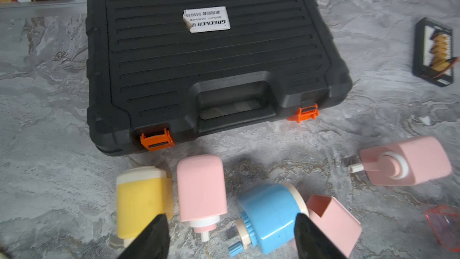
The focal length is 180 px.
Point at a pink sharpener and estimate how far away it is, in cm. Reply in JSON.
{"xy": [202, 197], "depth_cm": 20.2}
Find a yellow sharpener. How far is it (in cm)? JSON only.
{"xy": [145, 195], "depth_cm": 19.3}
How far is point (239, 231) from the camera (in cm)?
20.2
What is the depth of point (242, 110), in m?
0.319
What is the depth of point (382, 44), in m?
0.402
